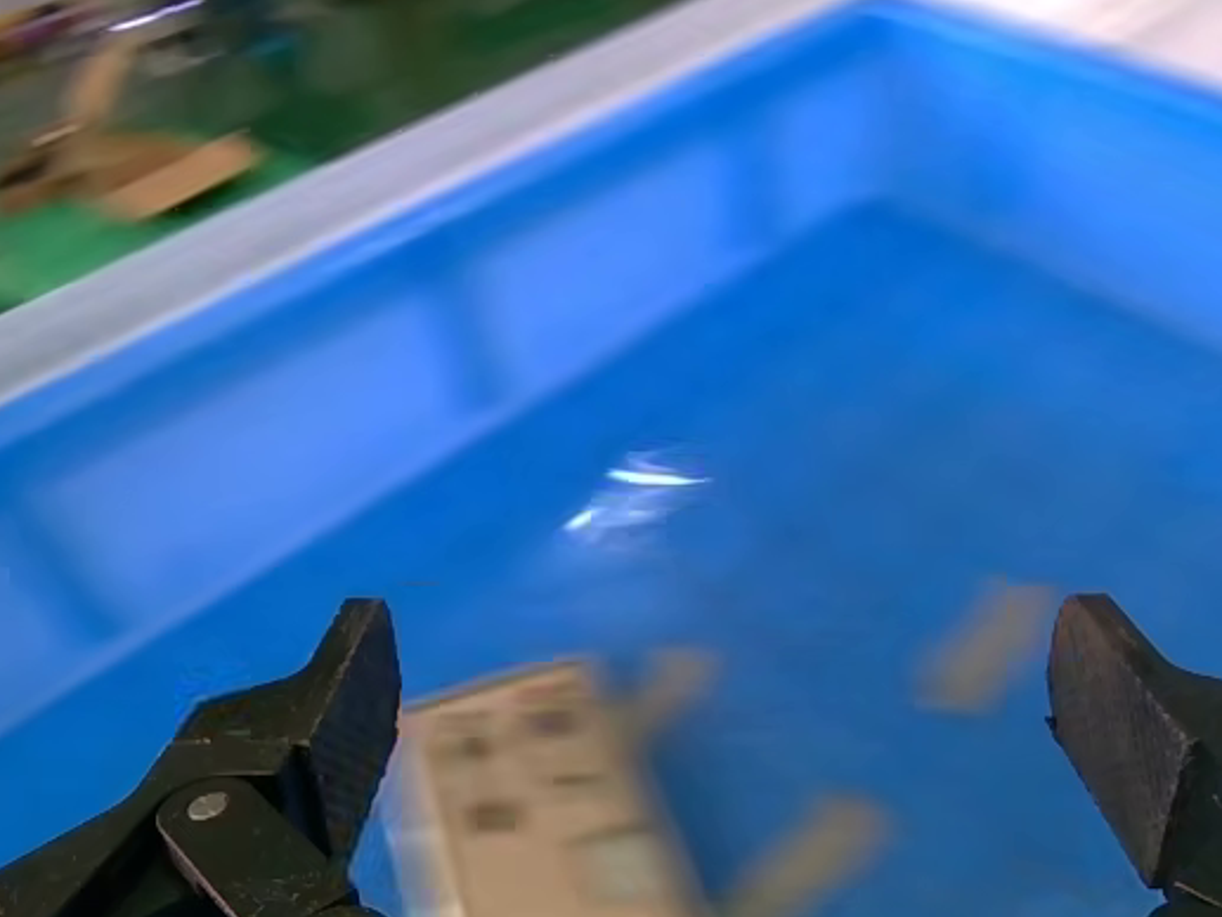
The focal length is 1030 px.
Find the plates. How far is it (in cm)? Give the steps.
Position in the image: (566, 866)
Edge pixels: (440, 915), (670, 837)
Span in the image = sqrt((670 - 440)^2 + (915 - 837)^2) = 243 px
Physical span ≈ 4.5 cm
Depth = focal length * physical span / span in the image = 1030 * 4.5 / 243 = 19.1 cm
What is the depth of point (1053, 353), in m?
0.324
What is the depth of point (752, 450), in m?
0.304
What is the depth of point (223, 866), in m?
0.097
